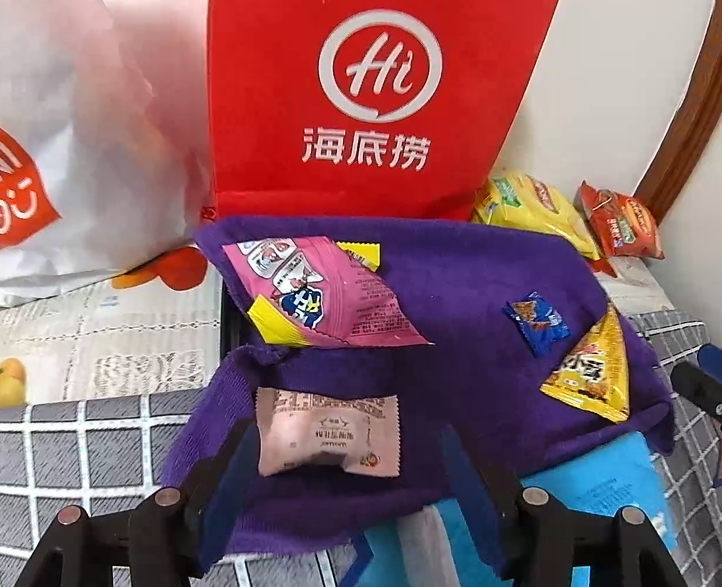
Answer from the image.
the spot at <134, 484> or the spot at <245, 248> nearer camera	spot at <134, 484>
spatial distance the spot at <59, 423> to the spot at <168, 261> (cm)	15
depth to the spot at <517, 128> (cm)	38
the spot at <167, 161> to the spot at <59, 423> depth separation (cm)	8
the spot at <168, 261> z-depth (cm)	26
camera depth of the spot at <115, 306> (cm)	22
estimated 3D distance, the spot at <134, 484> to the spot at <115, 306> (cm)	14
